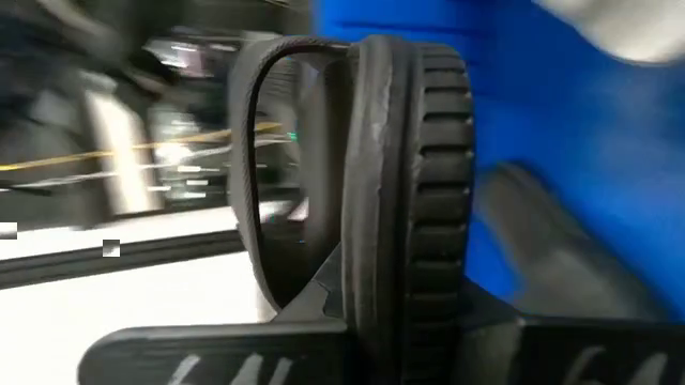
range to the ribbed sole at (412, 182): 2.2 inches.
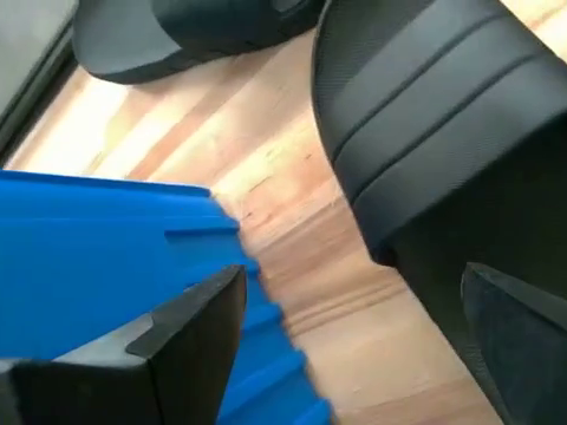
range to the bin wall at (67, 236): 6.5 inches.
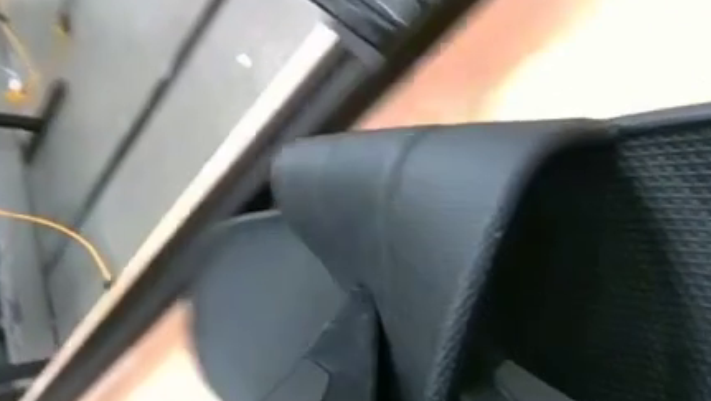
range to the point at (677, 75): 4.9 inches.
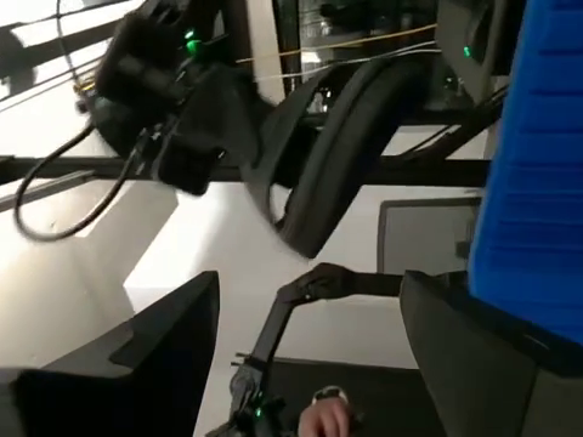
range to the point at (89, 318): 125.0 inches.
